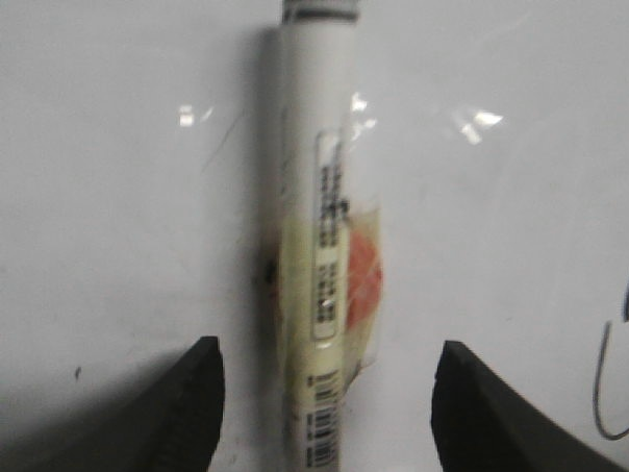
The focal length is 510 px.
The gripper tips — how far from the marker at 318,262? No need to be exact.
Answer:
3 centimeters
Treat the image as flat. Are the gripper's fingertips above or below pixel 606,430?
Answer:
above
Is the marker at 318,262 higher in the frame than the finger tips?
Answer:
yes
